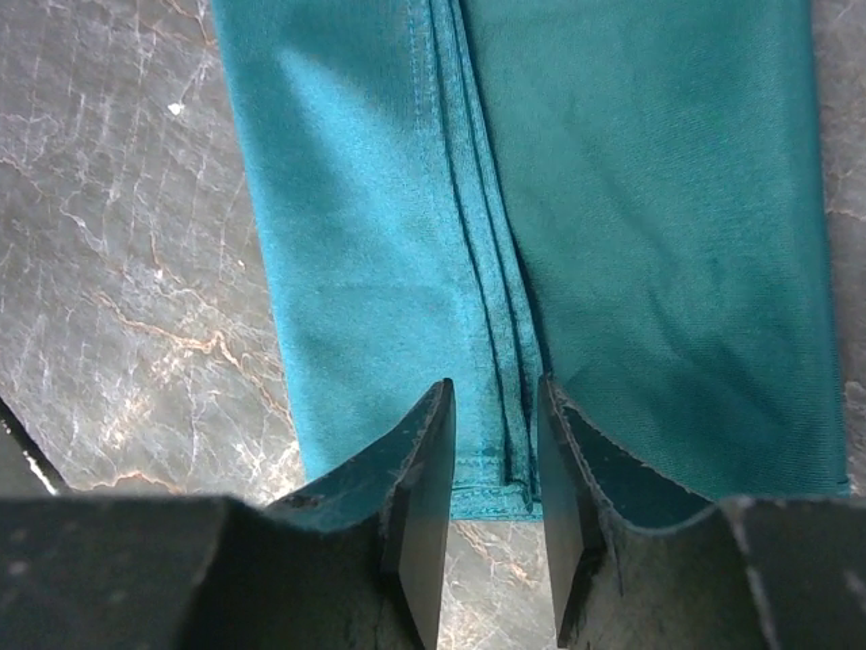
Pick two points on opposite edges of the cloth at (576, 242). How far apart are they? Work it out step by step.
Actual size ≈ 15.5 cm
Opposite edges: (265, 267), (822, 223)
Size in the image = √((822 - 265)² + (267 - 223)²) = 559 px
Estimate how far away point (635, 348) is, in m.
0.15
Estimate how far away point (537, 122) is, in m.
0.15
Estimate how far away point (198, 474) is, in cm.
21.9
